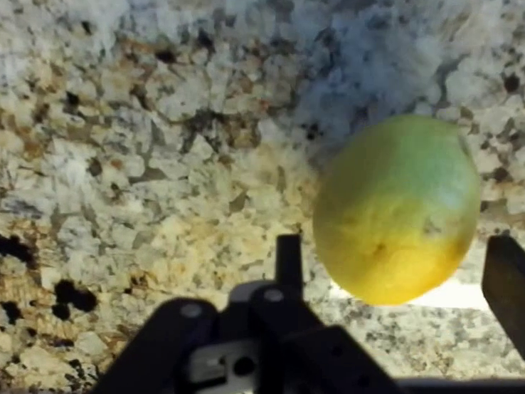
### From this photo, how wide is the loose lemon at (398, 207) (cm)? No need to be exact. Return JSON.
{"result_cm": 5}

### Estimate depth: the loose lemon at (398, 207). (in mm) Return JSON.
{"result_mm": 158}

